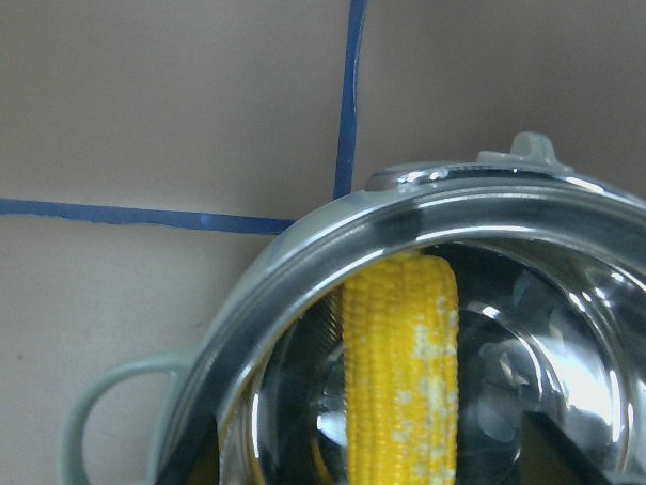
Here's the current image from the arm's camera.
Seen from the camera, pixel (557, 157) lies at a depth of 11 in.
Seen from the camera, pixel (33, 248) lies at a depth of 11 in.
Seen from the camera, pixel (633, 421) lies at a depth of 10 in.
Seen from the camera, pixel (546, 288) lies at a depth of 10 in.
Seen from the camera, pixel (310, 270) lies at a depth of 6 in.
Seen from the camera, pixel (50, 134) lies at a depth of 11 in.
